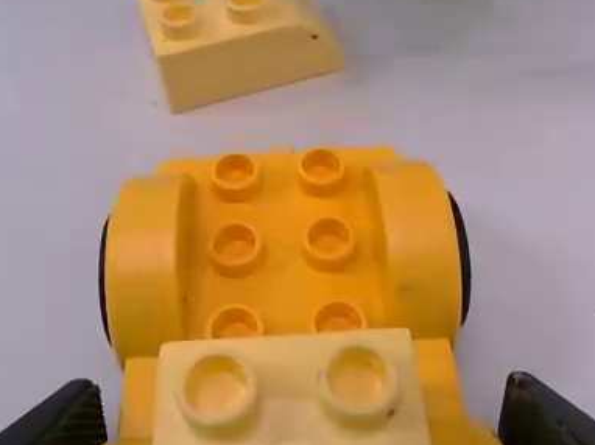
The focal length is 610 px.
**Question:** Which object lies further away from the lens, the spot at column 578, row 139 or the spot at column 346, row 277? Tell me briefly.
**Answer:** The spot at column 578, row 139 sits farther back.

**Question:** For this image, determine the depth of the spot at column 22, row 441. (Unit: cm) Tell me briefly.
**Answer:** Around 7.3 cm.

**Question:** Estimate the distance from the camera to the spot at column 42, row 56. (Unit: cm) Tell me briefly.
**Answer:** About 17.1 cm from the camera.

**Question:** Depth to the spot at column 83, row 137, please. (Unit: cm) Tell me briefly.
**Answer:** Close to 15.2 cm.

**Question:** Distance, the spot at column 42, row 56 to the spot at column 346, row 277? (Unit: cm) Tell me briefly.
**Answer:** Roughly 12.2 cm in a straight line.

